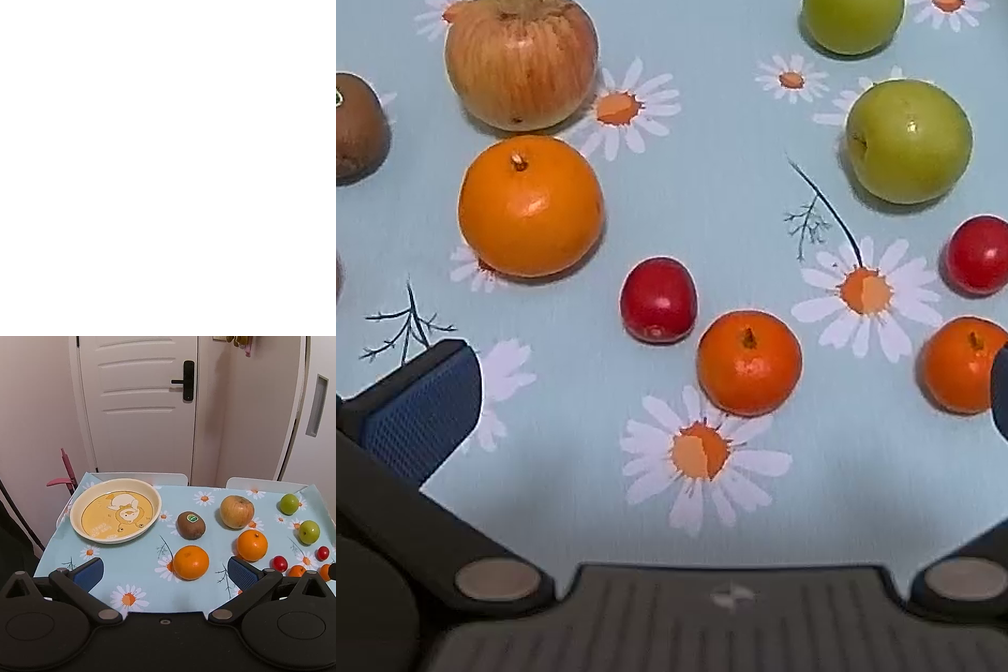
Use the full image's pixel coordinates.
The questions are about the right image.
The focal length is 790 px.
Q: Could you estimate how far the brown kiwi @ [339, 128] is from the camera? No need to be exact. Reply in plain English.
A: It's 36 centimeters away.
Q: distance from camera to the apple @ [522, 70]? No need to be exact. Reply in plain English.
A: Estimated at 34 centimeters.
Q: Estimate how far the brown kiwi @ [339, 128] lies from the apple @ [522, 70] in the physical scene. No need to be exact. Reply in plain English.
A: approx 10 centimeters
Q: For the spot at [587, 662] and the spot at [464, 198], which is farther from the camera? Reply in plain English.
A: The spot at [464, 198], by depth.
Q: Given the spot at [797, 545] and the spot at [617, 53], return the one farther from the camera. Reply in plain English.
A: The spot at [617, 53] is farther.
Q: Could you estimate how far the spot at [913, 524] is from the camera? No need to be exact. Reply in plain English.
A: I'd say 29 centimeters.
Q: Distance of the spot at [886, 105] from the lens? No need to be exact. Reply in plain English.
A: About 32 centimeters.
